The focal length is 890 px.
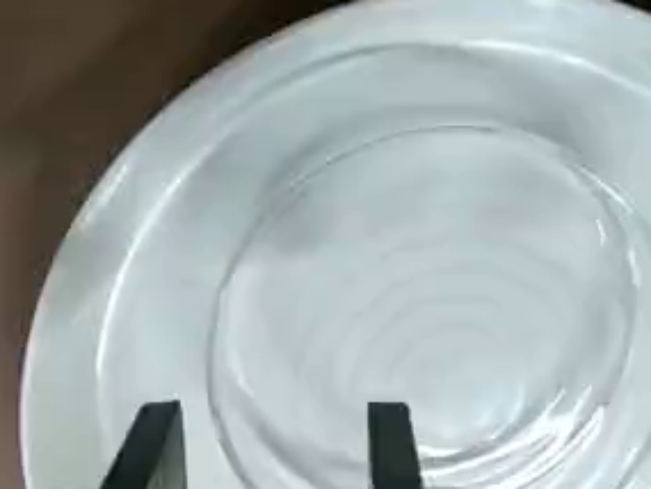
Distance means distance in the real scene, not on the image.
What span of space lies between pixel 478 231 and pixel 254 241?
4.9cm

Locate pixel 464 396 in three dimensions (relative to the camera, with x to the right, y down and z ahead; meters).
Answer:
(0.032, 0.034, 0.207)

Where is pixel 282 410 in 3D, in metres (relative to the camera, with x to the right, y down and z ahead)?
(-0.010, 0.036, 0.204)

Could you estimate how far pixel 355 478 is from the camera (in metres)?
0.211

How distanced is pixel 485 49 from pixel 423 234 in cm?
4.2

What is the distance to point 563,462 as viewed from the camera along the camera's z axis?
21.4cm

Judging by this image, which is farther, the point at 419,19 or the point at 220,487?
the point at 220,487

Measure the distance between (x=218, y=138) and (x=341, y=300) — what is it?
46 millimetres

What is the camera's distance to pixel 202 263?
0.623 feet

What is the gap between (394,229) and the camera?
0.631ft

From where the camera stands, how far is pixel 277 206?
18.8cm

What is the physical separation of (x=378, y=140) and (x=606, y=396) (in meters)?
0.082

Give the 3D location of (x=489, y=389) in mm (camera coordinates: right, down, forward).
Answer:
(37, 32, 207)

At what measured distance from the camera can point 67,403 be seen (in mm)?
188

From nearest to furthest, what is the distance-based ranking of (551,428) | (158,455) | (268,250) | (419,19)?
(158,455) → (419,19) → (268,250) → (551,428)

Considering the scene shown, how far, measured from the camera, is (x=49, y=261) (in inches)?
7.59

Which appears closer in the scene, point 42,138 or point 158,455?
point 158,455

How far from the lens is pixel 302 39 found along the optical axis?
0.165 meters

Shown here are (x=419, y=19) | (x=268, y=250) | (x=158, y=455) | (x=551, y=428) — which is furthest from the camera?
(x=551, y=428)

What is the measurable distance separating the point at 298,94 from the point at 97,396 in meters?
0.077

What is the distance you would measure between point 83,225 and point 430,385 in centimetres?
8.6

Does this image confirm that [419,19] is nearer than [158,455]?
No

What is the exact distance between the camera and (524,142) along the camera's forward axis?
0.617 ft
